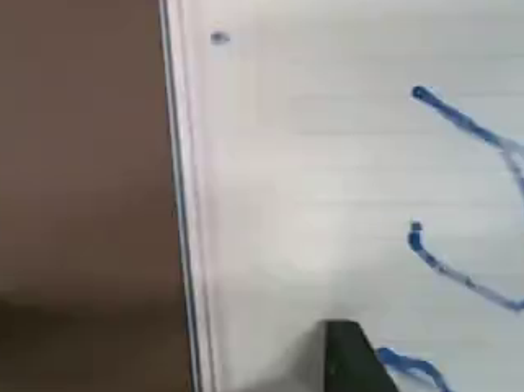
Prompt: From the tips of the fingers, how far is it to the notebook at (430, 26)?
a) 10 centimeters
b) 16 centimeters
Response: a)

